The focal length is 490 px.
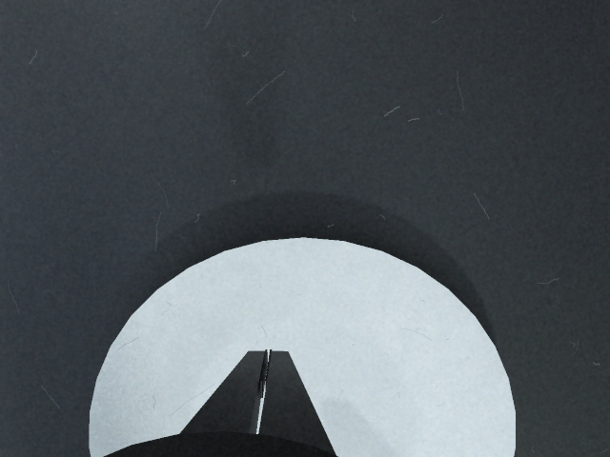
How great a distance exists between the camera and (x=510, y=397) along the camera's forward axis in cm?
22.0

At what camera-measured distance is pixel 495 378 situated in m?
0.219

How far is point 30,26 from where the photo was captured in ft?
0.685

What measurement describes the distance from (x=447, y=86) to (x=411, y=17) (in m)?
0.033

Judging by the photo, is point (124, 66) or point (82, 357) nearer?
point (124, 66)

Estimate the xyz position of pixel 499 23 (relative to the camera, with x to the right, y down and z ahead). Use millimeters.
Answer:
(84, -89, 210)

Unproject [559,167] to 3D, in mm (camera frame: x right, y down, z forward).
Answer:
(115, -28, 221)

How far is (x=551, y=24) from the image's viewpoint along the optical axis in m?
0.210

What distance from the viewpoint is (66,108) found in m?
0.215

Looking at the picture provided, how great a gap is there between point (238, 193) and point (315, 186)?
0.035 m

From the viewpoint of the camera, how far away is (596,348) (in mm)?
237

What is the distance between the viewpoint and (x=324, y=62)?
0.212 meters

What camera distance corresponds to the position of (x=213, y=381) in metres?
0.234

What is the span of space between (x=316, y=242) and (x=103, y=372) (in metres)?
0.112

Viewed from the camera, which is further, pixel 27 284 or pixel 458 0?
pixel 27 284

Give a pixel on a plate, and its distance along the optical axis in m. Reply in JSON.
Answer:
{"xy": [341, 339], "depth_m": 0.231}

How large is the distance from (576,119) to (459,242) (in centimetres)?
7.4
